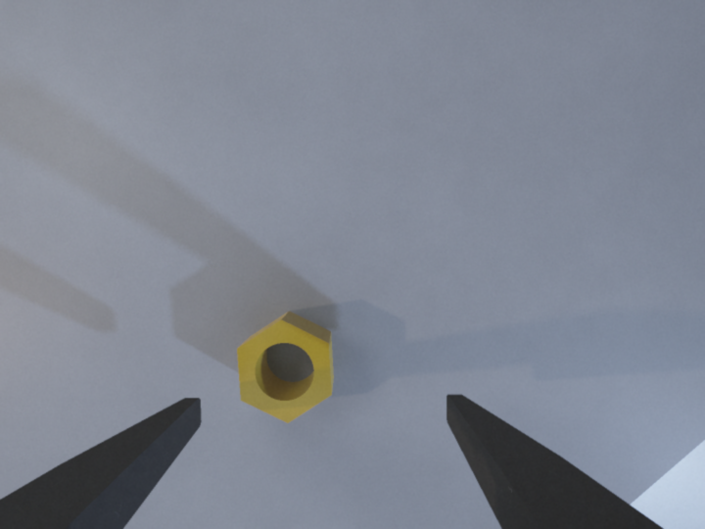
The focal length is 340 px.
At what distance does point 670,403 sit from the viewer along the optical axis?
16.7 cm

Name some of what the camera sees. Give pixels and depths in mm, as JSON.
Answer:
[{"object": "nut", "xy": [279, 390], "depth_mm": 152}]

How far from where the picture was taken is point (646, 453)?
6.61 inches

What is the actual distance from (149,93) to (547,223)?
0.20 m

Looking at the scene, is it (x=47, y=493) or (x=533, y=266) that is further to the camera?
(x=533, y=266)

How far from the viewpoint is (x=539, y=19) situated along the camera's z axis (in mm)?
157

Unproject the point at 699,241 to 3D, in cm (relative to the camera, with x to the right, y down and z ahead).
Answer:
(16.7, -1.1, 16.3)

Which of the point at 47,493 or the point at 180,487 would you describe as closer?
the point at 47,493

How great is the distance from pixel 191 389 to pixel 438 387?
119 mm

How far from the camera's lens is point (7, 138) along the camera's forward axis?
157 millimetres

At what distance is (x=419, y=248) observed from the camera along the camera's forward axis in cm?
16.2

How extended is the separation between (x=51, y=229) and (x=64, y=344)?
5.4cm

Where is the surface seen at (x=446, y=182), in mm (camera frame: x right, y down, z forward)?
(44, -39, 160)

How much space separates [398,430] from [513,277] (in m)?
0.09

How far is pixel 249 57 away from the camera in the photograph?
157 mm

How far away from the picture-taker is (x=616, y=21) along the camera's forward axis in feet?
0.52

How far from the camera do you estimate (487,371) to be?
0.541 ft
